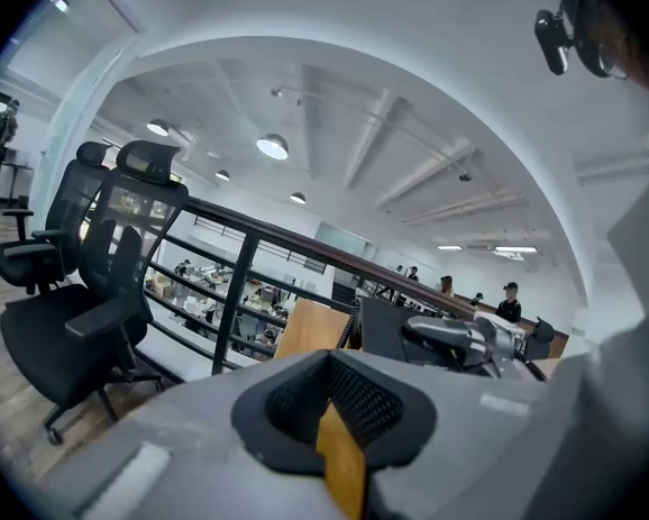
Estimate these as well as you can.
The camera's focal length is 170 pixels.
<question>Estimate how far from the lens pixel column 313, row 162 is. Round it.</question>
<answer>About 15ft.</answer>
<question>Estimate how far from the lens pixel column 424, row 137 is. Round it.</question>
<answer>About 8ft.</answer>
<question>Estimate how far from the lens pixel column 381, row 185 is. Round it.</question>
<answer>About 16ft.</answer>
